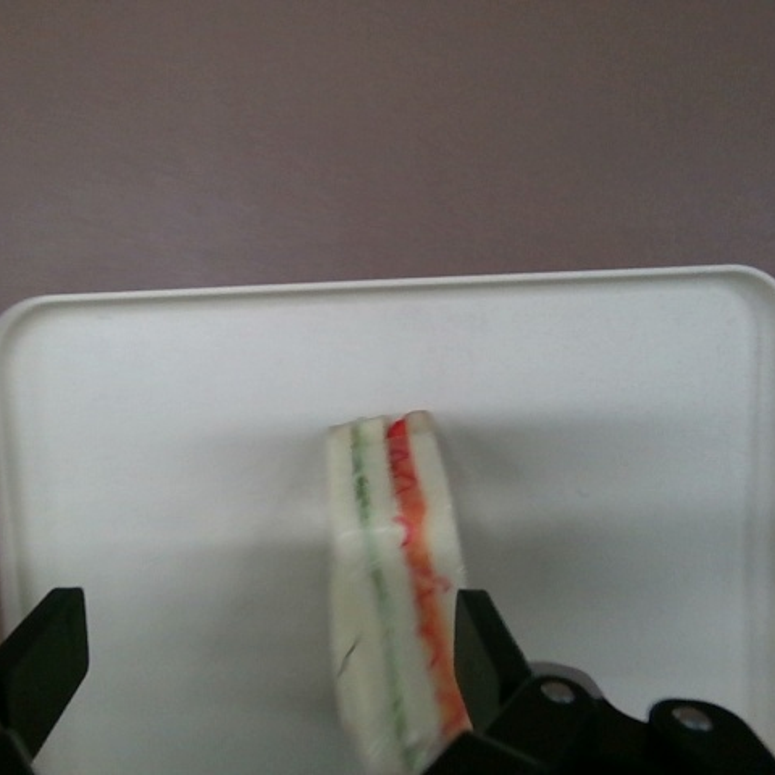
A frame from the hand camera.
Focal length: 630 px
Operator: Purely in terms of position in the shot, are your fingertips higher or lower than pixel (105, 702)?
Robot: Higher.
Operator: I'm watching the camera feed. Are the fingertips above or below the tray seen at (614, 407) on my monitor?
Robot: Below.
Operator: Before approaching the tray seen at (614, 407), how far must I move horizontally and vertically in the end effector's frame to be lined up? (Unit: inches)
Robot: 6.0 inches to the right; 0.9 inches up.
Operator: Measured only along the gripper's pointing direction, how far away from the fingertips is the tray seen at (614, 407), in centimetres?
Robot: 14.1 centimetres.
